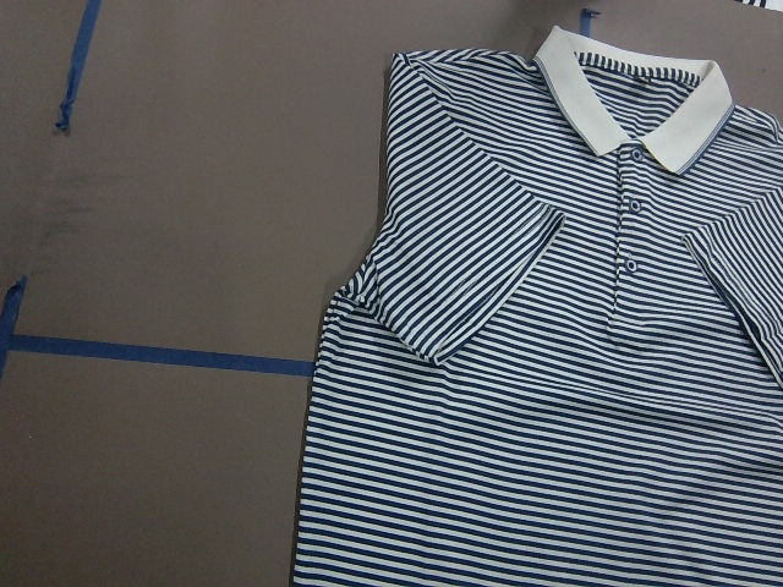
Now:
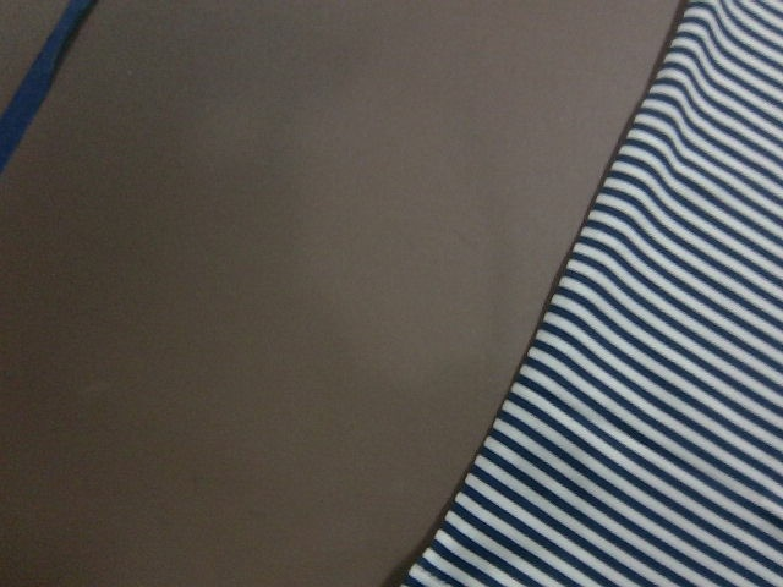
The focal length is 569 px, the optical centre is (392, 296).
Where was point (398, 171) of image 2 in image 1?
out of view
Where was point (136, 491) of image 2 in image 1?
out of view
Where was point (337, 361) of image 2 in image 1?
out of view
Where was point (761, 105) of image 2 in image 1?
out of view
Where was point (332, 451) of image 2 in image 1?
out of view
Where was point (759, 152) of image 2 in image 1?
out of view
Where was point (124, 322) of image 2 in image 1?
out of view
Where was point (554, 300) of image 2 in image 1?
out of view
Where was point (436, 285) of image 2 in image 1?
out of view
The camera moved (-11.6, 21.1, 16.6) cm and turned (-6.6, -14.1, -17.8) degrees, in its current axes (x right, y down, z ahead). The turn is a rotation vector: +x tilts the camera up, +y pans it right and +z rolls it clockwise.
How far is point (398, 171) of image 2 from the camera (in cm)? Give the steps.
Match in image 1: out of view, so can't triangulate
Depth by eye ≈ 18.9 cm
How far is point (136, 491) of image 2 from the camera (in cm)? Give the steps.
Match in image 1: out of view, so can't triangulate
Depth by eye ≈ 17.4 cm
